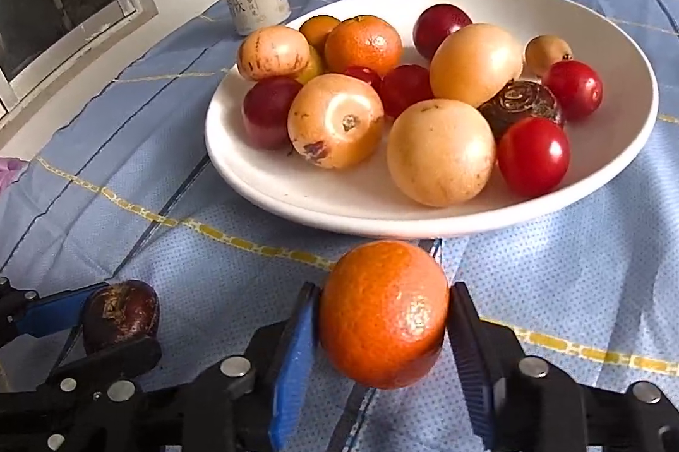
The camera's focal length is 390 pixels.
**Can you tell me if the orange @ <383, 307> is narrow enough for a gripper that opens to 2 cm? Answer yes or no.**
No.

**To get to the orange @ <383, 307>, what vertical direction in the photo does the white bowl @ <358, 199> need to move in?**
Down.

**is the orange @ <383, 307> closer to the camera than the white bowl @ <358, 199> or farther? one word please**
Closer.

